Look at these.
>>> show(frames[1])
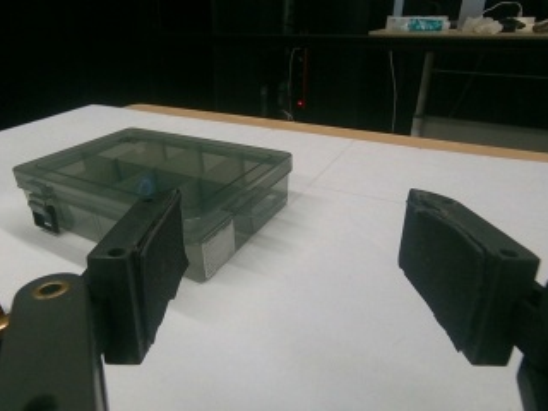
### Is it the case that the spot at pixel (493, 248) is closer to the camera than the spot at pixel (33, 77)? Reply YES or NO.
YES.

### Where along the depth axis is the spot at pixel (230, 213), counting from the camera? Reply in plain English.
Its depth is about 242 millimeters.

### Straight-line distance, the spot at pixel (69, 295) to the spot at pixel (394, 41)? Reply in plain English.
approx 1175 millimeters

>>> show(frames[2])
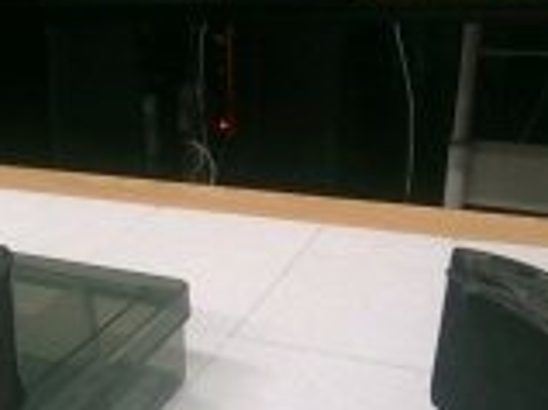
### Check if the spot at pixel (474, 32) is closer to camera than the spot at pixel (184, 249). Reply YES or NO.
NO.

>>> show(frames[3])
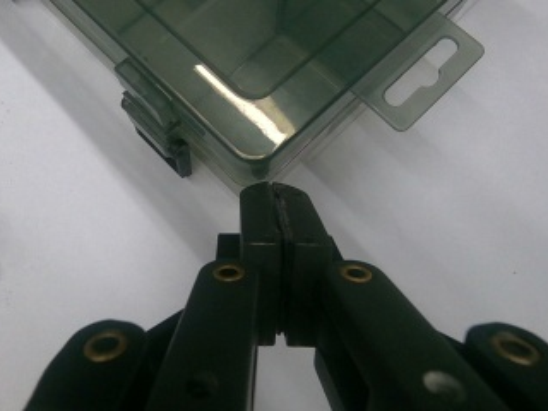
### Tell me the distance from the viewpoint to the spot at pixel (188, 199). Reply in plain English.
Close to 137 millimeters.

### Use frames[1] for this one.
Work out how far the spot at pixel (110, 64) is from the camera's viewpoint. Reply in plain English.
It's roughly 1488 millimeters from the lens.

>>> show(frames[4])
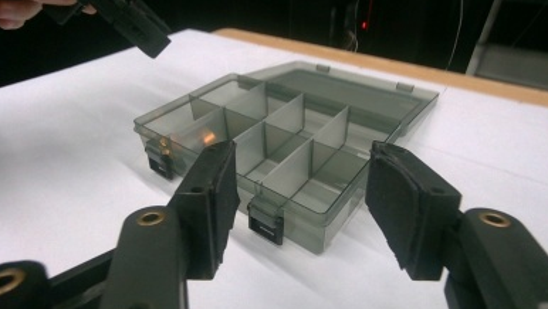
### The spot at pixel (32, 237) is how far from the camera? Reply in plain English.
It's 223 millimeters away.

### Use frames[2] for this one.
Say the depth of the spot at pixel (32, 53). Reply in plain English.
Maybe 1468 millimeters.

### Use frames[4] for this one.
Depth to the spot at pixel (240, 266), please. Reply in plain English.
Close to 197 millimeters.

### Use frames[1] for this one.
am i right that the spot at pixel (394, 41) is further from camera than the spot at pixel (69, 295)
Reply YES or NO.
YES.

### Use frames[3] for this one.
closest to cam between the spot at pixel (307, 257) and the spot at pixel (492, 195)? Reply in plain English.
It's the spot at pixel (307, 257).

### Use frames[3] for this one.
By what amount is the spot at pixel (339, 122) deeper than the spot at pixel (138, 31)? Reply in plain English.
The spot at pixel (339, 122) sits 42 millimeters further back.

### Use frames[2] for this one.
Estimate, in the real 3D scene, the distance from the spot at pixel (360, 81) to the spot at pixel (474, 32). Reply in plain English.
I get 288 millimeters.

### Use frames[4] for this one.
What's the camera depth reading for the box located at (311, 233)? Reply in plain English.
Maybe 192 millimeters.

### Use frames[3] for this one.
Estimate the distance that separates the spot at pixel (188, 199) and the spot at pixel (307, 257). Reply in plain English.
Straight line: 73 millimeters.

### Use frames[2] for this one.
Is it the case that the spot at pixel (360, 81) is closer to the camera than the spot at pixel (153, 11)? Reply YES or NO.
NO.

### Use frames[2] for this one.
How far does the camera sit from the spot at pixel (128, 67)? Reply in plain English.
Somewhere near 1678 millimeters.

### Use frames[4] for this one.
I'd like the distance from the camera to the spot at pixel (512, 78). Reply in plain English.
Roughly 1347 millimeters.

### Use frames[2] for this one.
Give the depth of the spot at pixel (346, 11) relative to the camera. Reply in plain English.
Around 1162 millimeters.

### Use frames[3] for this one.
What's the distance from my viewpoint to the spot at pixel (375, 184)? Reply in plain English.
Somewhere near 144 millimeters.

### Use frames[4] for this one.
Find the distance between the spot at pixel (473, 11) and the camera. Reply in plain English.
1419 millimeters or so.

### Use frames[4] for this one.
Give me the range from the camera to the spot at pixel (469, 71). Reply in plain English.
Roughly 1421 millimeters from the viewpoint.

